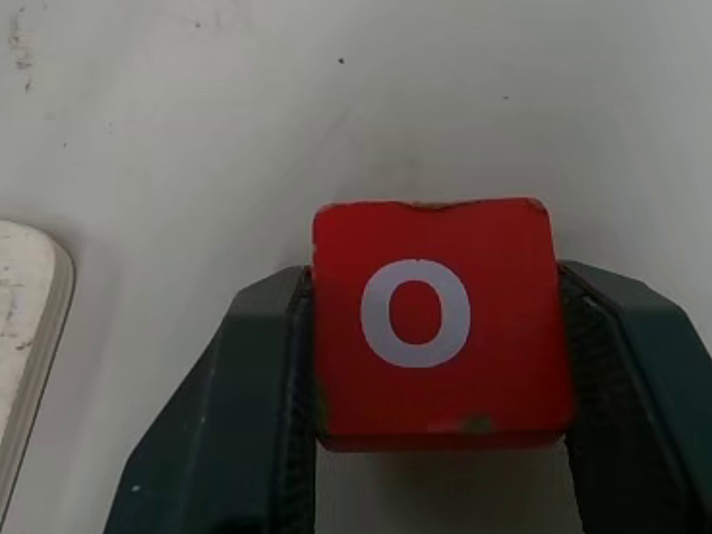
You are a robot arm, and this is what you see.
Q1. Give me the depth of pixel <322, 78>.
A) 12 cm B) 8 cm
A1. A)

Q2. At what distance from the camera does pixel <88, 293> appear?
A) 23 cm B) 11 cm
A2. B)

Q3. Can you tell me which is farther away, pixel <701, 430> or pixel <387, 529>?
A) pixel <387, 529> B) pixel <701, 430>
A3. A)

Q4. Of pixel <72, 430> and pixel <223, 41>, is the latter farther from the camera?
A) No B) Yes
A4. B)

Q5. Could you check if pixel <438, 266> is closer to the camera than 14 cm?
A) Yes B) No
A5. A)

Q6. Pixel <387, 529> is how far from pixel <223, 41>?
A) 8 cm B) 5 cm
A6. A)

